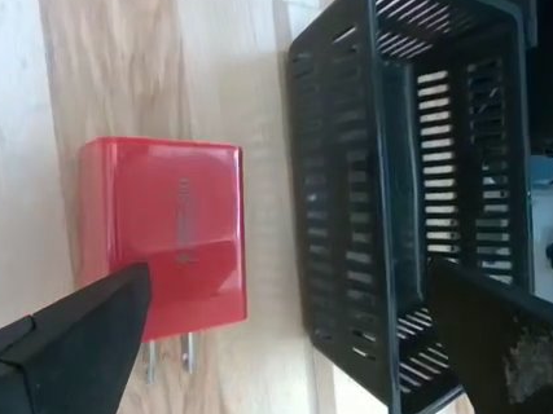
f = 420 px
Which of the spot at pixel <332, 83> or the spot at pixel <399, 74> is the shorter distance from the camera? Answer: The spot at pixel <332, 83>
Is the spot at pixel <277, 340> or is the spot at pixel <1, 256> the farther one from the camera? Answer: The spot at pixel <277, 340>
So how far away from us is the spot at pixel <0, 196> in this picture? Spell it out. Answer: One hundred sixteen millimetres
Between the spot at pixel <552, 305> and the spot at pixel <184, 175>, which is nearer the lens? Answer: The spot at pixel <552, 305>
